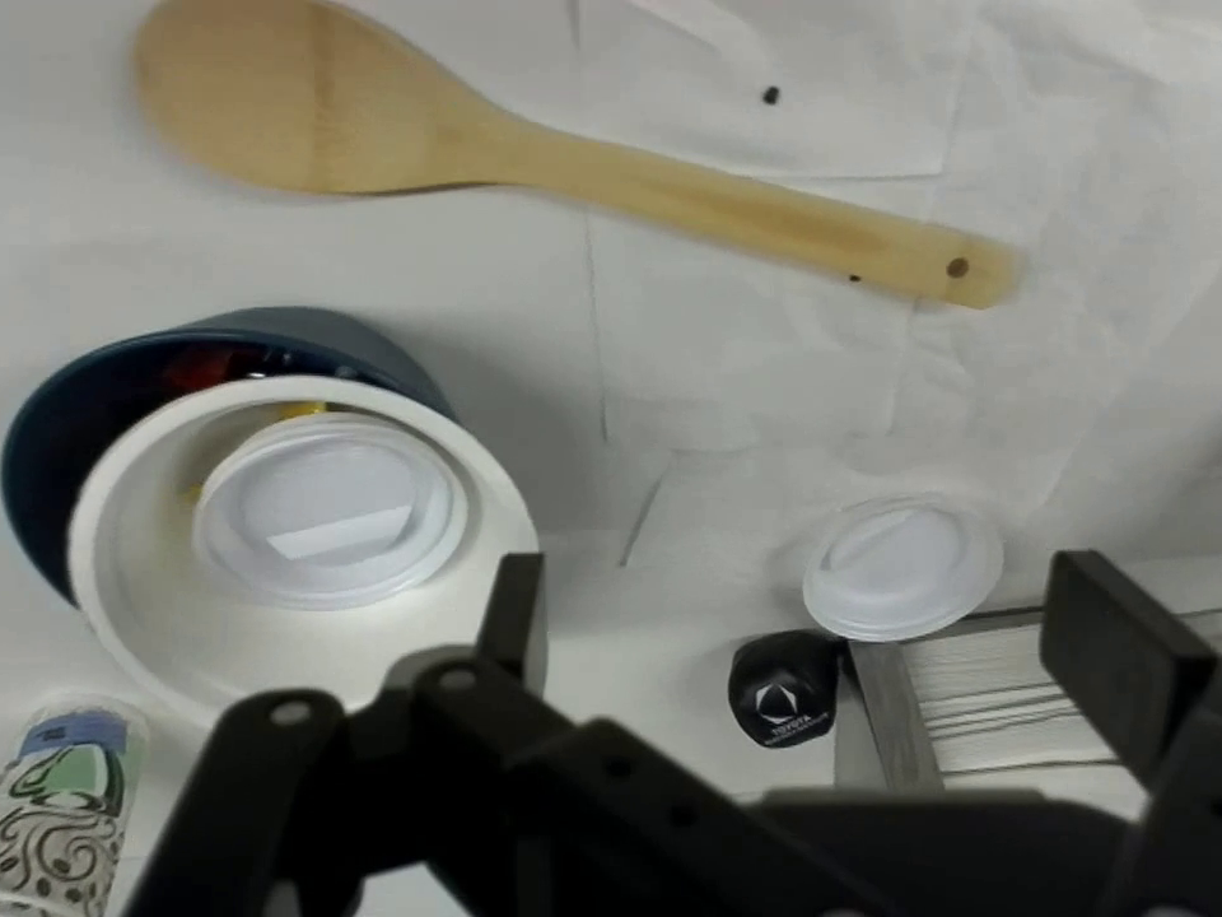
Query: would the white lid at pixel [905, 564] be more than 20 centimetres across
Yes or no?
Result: no
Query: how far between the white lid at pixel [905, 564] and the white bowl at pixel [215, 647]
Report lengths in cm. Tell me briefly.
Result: Roughly 30.9 centimetres in a straight line.
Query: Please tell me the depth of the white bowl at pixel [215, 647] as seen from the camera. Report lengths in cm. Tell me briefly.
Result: Roughly 35.2 centimetres from the viewpoint.
